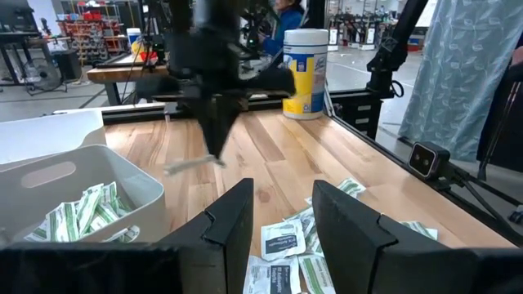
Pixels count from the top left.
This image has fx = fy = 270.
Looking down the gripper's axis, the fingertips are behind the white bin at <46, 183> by 20.7cm.
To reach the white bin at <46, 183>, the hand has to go left.
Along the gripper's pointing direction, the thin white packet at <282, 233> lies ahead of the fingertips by 16.4cm.
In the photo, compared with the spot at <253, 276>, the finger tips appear higher.
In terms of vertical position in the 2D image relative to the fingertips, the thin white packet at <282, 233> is further down.
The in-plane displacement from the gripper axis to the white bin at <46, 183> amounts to 29.3cm to the left and 10.1cm down.
